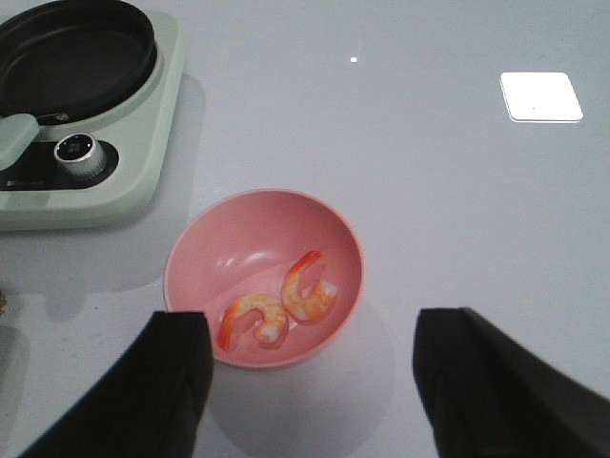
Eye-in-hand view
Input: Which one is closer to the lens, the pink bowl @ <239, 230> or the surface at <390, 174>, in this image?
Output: the pink bowl @ <239, 230>
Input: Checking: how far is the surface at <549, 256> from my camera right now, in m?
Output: 0.378m
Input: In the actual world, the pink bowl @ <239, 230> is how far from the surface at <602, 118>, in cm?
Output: 37.0cm
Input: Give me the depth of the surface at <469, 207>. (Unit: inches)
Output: 16.1in
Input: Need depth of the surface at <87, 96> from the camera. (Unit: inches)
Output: 15.6in
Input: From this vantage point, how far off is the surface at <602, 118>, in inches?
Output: 18.2in
